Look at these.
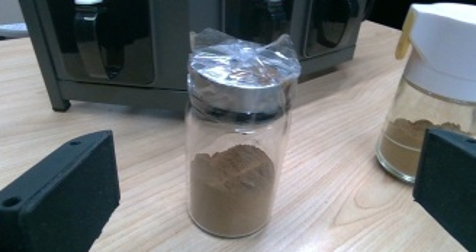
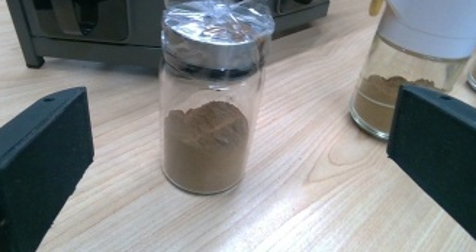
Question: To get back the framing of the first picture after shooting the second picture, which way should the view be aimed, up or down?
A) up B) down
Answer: A

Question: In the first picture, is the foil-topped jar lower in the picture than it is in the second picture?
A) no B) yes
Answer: B

